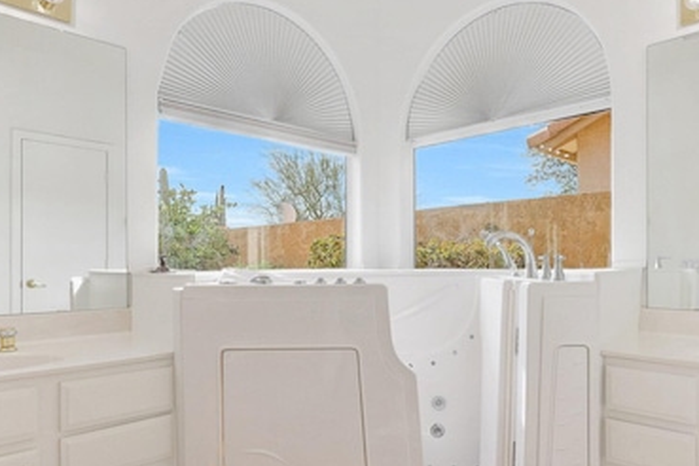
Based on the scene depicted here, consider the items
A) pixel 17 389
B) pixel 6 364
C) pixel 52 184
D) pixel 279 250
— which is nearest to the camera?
pixel 17 389

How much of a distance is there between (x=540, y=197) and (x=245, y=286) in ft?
5.79

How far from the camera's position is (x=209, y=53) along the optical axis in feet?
8.74

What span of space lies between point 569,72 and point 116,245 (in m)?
2.19

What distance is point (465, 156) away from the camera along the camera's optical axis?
121 inches

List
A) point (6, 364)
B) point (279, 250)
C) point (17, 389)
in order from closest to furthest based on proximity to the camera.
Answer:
point (17, 389) → point (6, 364) → point (279, 250)

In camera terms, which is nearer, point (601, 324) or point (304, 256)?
point (601, 324)

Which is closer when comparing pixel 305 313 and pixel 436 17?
pixel 305 313

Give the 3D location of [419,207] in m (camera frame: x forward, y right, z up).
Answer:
(3.25, 0.44, 0.15)

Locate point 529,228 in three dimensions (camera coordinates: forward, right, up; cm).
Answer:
(269, 94, 2)

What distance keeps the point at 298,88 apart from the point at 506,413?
83.7 inches

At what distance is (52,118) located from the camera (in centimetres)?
205

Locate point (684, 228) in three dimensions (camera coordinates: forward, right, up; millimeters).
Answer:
(2033, 1337, 14)

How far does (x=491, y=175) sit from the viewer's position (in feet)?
9.59

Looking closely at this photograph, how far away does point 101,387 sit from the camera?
1.56 meters

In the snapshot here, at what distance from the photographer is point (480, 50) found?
9.57ft

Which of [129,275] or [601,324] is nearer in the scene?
[601,324]

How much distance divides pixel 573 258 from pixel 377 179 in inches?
51.4

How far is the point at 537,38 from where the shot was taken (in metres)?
2.66

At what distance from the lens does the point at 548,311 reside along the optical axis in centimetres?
154

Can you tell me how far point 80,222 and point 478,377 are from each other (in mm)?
1766

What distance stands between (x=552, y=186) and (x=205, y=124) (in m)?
1.76

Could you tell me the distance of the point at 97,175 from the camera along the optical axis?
85.1 inches
